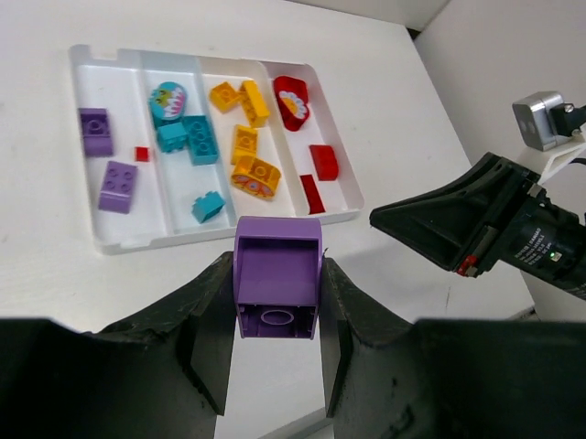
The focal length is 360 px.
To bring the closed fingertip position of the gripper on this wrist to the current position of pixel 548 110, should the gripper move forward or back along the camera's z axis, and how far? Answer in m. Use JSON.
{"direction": "forward", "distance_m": 0.122}

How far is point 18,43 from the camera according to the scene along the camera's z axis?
1.432 feet

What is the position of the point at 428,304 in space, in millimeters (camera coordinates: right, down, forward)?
(217, 131, 576)

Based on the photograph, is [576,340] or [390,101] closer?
[576,340]

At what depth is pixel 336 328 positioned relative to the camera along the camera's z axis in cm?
7.9

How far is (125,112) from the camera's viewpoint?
0.462 metres

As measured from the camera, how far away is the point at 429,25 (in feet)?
2.842

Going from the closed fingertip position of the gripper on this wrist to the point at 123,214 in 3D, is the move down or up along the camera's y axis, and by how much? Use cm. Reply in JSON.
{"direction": "up", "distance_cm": 2.6}

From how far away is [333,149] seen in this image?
0.582 m

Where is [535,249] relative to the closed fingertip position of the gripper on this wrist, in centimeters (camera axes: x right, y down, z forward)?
(20.1, 0.5, 13.7)

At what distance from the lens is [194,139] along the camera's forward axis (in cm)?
46.9

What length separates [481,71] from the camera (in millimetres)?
773

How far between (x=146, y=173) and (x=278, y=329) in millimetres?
361

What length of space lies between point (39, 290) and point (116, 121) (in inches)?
8.73

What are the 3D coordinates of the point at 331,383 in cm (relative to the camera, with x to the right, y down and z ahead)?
(1.0, 4.1, 9.1)

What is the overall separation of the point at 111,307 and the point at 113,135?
0.695 feet

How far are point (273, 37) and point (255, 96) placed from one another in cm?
19.0

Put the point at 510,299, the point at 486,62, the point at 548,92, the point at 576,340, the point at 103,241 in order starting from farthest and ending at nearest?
the point at 486,62, the point at 510,299, the point at 103,241, the point at 548,92, the point at 576,340

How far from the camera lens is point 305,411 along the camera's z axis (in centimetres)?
42.9

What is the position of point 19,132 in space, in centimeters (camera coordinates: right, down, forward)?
(-30.8, -10.2, 40.1)

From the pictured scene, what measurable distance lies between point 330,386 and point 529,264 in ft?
0.912

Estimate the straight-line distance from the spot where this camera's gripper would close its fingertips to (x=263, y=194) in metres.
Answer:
0.347

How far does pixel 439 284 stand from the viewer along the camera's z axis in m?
0.603

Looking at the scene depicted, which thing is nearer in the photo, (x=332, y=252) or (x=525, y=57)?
(x=332, y=252)

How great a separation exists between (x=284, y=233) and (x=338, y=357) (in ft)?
0.199

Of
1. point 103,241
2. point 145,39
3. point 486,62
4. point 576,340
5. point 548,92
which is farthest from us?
point 486,62
